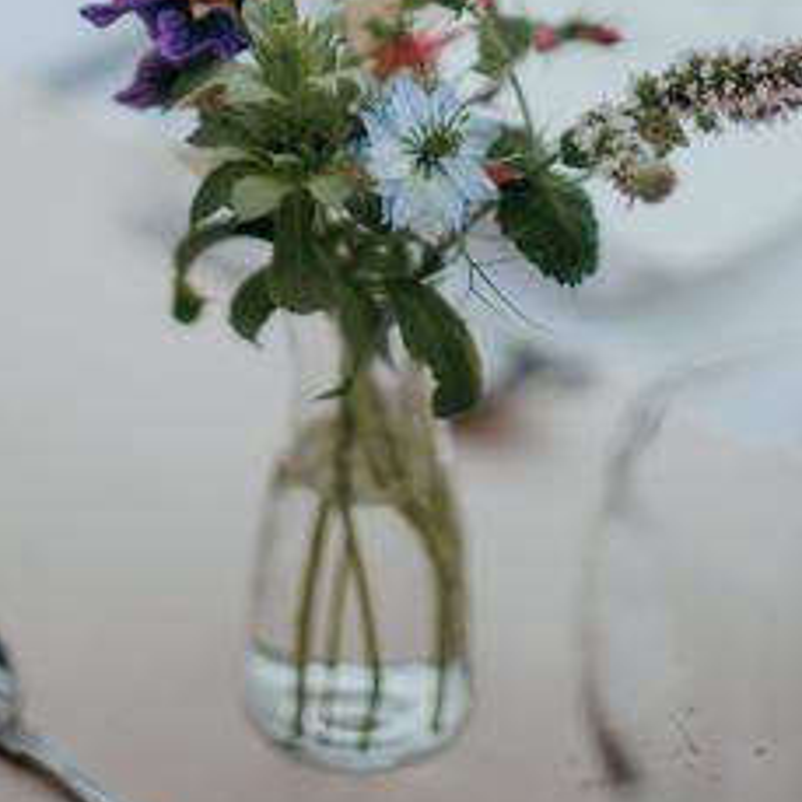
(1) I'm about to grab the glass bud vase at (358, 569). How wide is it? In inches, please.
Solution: About 2.1 in
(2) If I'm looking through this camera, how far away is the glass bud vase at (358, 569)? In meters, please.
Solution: About 1.092 m
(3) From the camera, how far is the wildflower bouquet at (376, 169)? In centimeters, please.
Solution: About 99.9 cm
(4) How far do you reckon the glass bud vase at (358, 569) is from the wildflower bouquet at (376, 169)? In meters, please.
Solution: About 0.142 m
